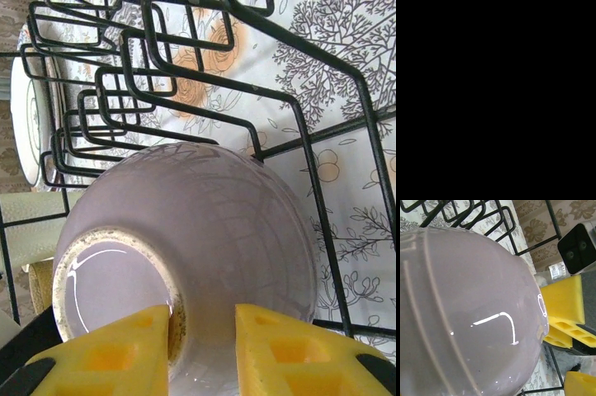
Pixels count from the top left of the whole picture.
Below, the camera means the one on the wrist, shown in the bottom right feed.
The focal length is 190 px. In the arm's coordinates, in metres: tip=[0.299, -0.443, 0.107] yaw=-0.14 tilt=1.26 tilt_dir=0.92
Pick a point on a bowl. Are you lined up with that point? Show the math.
Bowl: at (456, 324)
Going straight down, the gripper lands at: (499, 382)
Offset right in the picture ≈ -0.044 m
Offset up in the picture ≈ 0.011 m
Picture right, in the arm's axes = (cos(yaw), sin(yaw)) = (cos(-0.14), sin(-0.14)) = (0.990, -0.140)
Picture up, in the arm's axes = (-sin(yaw), cos(yaw)) = (0.140, 0.990)
Move = offset right × picture right + offset up × picture up = -0.044 × (0.990, -0.140) + 0.011 × (0.140, 0.990) = (-0.042, 0.017) m
Target = tip + move = (0.299, -0.443) + (-0.042, 0.017) = (0.257, -0.426) m
Length of the move = √((-0.042)² + 0.017²) = 0.045 m
Lined up (within 0.02 m)? 0.045 ≥ 0.02, so no
